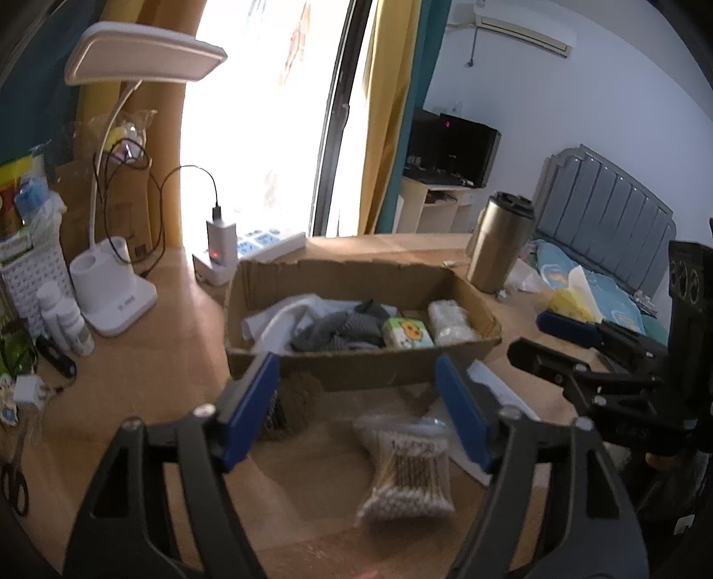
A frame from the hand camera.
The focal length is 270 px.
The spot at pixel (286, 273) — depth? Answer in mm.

288 mm.

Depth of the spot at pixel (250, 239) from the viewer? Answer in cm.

It's 39.8 cm away.

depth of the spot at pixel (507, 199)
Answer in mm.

Roughly 370 mm from the viewpoint.

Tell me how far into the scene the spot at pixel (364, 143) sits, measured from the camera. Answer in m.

The camera is 0.871 m from the spot at pixel (364, 143).

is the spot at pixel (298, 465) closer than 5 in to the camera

no

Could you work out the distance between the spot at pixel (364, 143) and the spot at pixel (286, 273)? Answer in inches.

Somewhere around 30.5 in.

